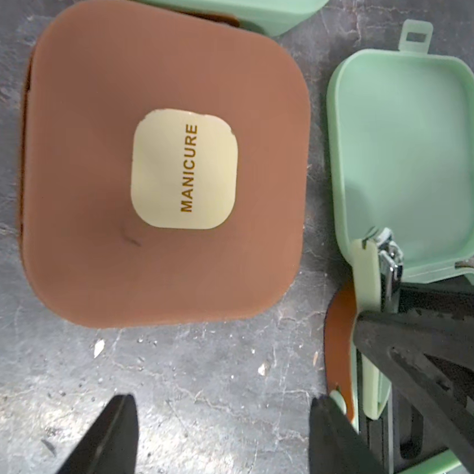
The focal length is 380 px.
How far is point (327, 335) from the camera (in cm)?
19.7
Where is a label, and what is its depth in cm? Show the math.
Location: (182, 144)
Endpoints: (131, 166), (236, 172)
Apparent span = √((236 - 131)² + (172 - 166)²) = 105 px
True span ≈ 3.9 cm
Depth = focal length × true span / apparent span = 380 × 3.9 / 105 = 14.1 cm
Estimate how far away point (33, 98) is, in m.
0.119
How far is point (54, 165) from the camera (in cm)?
12.1
